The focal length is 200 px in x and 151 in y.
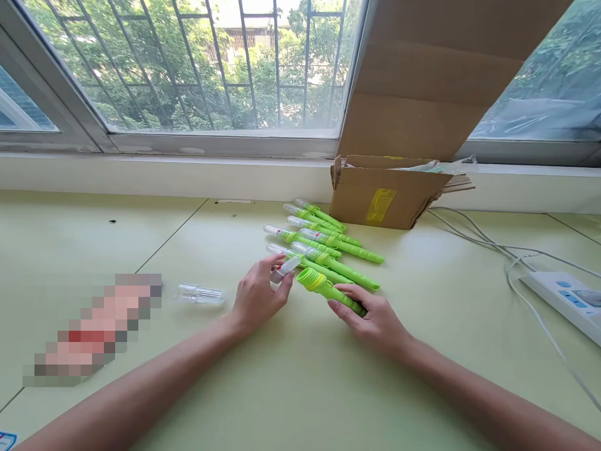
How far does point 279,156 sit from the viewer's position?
539 mm

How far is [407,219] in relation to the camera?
472mm

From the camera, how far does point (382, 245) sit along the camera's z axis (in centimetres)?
52.3

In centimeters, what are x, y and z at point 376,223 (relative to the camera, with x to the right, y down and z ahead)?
(18.7, -0.8, 48.9)

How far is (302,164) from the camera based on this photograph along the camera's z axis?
54.5cm

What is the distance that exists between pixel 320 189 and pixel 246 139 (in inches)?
10.60

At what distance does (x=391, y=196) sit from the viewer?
1.418 ft

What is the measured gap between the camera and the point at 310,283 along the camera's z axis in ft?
0.895

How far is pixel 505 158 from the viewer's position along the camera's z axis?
51.9cm

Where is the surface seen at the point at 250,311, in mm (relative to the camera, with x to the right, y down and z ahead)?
(-68, 153, 267)

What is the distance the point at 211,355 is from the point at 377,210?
0.443m

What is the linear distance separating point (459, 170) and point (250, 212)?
0.507 m

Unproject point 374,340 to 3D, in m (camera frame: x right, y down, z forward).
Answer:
(0.089, 0.183, 0.244)

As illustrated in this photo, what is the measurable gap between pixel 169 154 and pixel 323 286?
624mm

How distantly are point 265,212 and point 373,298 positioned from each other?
0.399 m

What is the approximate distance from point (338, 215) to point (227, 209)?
1.024 feet

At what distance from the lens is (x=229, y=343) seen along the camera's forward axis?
0.826 feet

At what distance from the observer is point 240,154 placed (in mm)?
539
